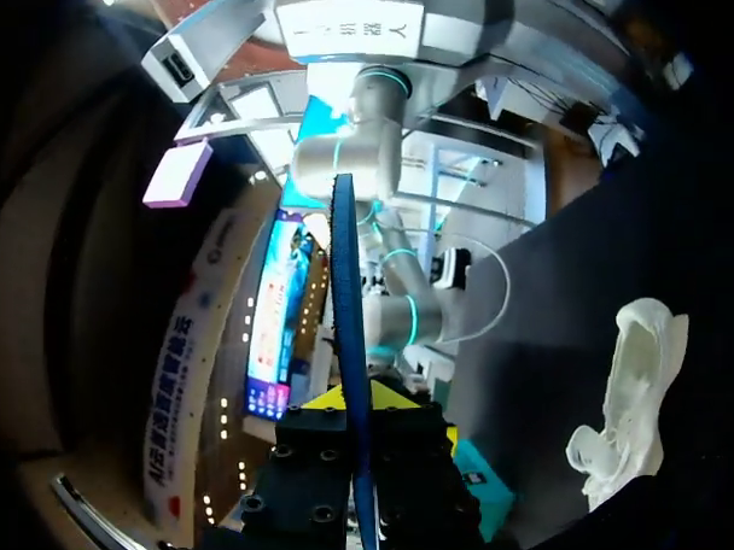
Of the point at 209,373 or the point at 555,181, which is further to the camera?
the point at 209,373

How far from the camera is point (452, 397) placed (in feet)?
3.081

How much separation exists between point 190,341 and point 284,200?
4.927 meters

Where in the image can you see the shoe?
(633, 387)

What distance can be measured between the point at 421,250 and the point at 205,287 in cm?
484.9

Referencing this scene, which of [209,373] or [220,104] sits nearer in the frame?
[220,104]

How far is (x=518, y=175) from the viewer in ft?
6.261

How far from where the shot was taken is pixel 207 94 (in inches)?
77.57

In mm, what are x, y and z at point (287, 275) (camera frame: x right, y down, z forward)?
(-2055, 9, 6443)

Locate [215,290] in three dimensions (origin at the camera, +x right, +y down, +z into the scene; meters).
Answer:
(-3.352, 0.312, 4.953)

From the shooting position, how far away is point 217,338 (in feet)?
15.383

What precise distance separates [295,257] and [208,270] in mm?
2319

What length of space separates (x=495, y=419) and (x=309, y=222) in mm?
5921

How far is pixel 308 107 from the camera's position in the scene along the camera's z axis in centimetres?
156.6

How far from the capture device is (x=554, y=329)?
414mm

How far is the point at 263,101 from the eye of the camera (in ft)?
7.934

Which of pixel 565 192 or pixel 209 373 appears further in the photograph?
pixel 209 373

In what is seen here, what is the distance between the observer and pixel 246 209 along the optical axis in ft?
17.600
